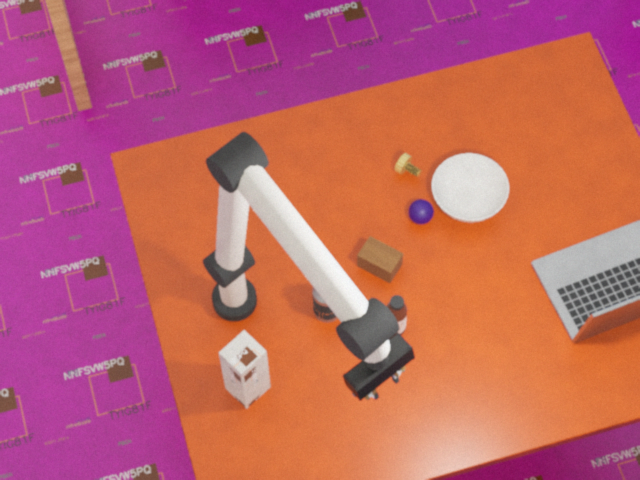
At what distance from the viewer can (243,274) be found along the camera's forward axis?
291.9 cm

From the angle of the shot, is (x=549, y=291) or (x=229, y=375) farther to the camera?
(x=549, y=291)

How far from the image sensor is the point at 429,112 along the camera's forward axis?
3273 mm

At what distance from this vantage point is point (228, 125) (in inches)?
128.44

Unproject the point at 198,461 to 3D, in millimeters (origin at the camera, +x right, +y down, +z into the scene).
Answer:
(-250, 456, 2889)

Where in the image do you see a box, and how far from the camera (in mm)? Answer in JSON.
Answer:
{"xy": [245, 369], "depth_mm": 2771}

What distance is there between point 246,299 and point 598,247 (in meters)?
0.783

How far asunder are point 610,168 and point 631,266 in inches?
10.10

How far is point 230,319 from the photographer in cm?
301.9

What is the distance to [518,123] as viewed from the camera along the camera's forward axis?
3257mm

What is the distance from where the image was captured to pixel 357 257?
3.052 meters

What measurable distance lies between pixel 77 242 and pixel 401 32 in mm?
1162

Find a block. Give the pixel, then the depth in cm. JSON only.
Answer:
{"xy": [380, 259], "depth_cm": 303.7}

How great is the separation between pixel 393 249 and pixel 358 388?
643 mm

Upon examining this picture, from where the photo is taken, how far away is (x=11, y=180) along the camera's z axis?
13.158 ft

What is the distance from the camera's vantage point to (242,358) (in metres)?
2.782

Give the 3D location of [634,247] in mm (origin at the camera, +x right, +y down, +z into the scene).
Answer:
(692, 17, 3092)

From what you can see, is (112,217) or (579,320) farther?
(112,217)

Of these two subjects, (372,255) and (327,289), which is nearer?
(327,289)
